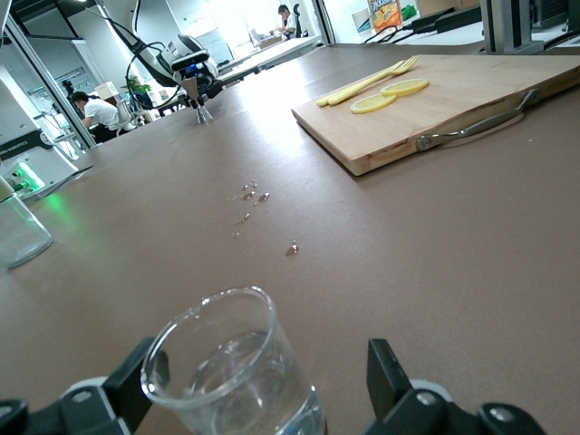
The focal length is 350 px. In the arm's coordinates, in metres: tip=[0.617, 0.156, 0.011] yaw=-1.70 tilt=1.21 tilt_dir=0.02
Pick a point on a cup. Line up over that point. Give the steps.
Cup: pixel (231, 367)
Spot straight below the gripper: (269, 346)
Error right in the image ~ -0.015 m
Error up in the image ~ -0.012 m
Image right, in the arm's axes = (cos(yaw), sin(yaw)) = (cos(-1.70), sin(-1.70)) = (-0.129, -0.992)
Image up, in the arm's axes = (-sin(yaw), cos(yaw)) = (0.992, -0.129)
Move = error right * image right + error up * image up = -0.015 * (-0.129, -0.992) + (-0.012) * (0.992, -0.129) = (-0.010, 0.016) m
Target = tip + move = (0.617, 0.156) + (-0.010, 0.016) = (0.607, 0.172) m
Length of the move = sqrt((-0.010)**2 + 0.016**2) = 0.019 m
Already lined up (within 0.02 m)? 0.019 < 0.02, so yes
